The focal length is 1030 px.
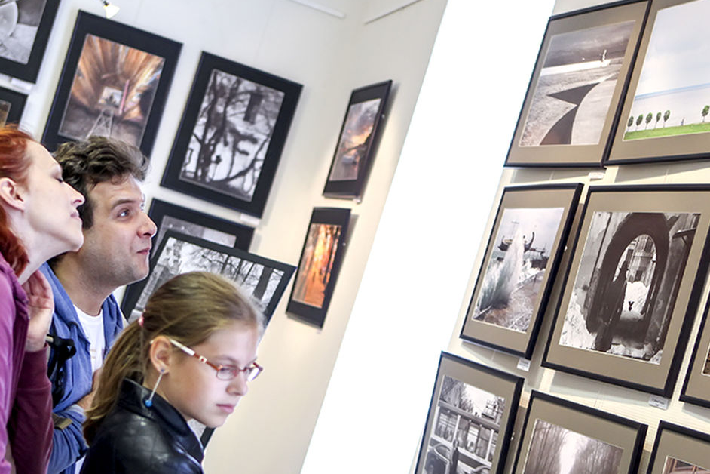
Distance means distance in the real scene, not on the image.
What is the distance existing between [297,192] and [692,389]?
452 cm

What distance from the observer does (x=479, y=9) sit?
5.48 m

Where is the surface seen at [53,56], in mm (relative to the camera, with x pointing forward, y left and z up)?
(6953, 2018, 1199)

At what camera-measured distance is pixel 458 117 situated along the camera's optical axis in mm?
5336

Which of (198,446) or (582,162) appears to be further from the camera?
(582,162)

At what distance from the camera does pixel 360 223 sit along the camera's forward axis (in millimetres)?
5924

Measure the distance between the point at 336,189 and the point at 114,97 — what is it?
5.72 ft

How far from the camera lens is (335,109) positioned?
23.3 feet

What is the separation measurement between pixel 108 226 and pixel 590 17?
6.80 feet

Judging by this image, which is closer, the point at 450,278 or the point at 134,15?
the point at 450,278

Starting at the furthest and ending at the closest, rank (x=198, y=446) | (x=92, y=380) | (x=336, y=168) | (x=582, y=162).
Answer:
1. (x=336, y=168)
2. (x=582, y=162)
3. (x=92, y=380)
4. (x=198, y=446)

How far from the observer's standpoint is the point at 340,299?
232 inches

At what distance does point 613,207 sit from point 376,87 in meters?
3.06

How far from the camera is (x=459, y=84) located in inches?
214

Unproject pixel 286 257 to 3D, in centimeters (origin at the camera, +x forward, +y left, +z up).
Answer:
(693, 46, -13)

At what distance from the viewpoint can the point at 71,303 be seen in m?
2.82

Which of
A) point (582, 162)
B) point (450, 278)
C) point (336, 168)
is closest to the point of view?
point (582, 162)

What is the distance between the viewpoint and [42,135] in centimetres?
682

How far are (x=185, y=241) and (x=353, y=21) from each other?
2.71m

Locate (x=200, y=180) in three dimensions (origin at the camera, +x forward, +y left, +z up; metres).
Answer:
(7.12, 1.07, 0.38)

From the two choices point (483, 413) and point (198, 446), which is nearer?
point (198, 446)

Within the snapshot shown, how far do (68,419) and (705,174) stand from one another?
6.47 ft

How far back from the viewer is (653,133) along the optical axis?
3410mm
